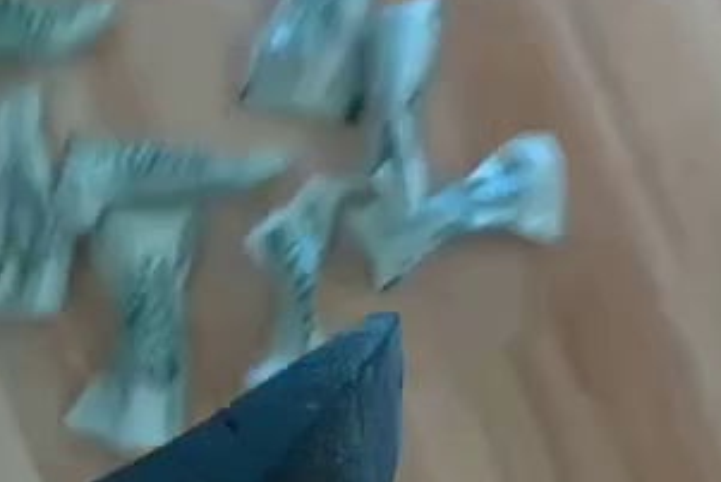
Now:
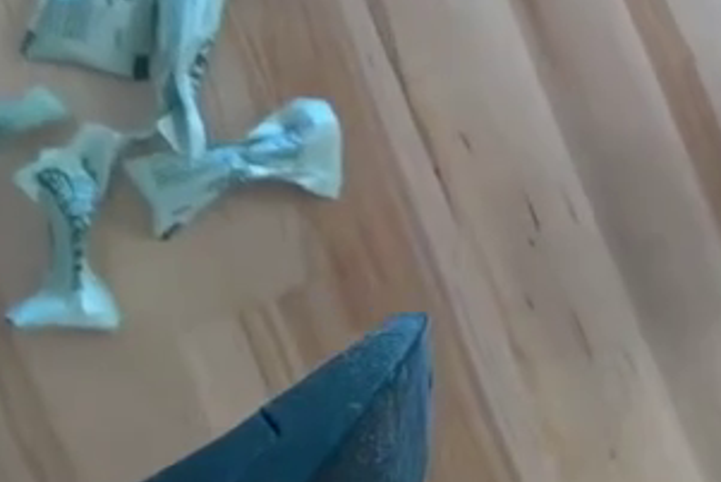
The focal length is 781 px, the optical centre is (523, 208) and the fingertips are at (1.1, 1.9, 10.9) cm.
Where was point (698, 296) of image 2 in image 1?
out of view
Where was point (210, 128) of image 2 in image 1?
[428, 174]
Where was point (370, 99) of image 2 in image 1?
[589, 131]
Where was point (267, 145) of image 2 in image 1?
[487, 189]
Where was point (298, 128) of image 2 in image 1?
[517, 168]
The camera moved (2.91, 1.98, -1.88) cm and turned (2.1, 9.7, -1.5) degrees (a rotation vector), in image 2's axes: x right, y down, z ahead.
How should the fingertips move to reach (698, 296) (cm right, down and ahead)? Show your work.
Same point in image 1: out of view, so can't triangulate
Estimated depth ≈ 27.6 cm
Right of the camera = (x - centre x) · depth / focal length = (698 - 523) · 27.6 / 781 = 6.2 cm
Down from the camera = (y - centre y) · depth / focal length = (296 - 208) · 27.6 / 781 = 3.1 cm
Offset = (right, down, depth) - fingertips = (6.2, 3.1, 27.6) - (1.1, 1.9, 10.9) = (5.1, 1.2, 16.7) cm
Between the fingers? no
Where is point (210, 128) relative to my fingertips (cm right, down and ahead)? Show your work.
Same point in image 1: (428, 174)
Lens distortion: small
Corrected for the turn = (428, 174) rotated by (-2.1, -9.7, 1.5) degrees = (290, 198)
Shift in x = 290 - 210 = 80 px
Pixels from centre = 290 - 523 = -233 px
Depth = (focal length · move right - pixels from centre · move ahead) / shift = (781 · 2.91 - (-233) · (-1.88)) / 80 = (2272.71 - 438.04) / 80 = 1834.67 / 80 = 22.9 cm
Right of the camera = (x - centre x) · depth / focal length = (210 - 523) · 22.9 / 781 = -9.2 cm
Down from the camera = (y - centre y) · depth / focal length = (128 - 208) · 22.9 / 781 = -2.3 cm
Offset = (right, down, depth) - fingertips = (-9.2, -2.3, 22.9) - (1.1, 1.9, 10.9) = (-10.3, -4.2, 12.0) cm
Between the fingers? no
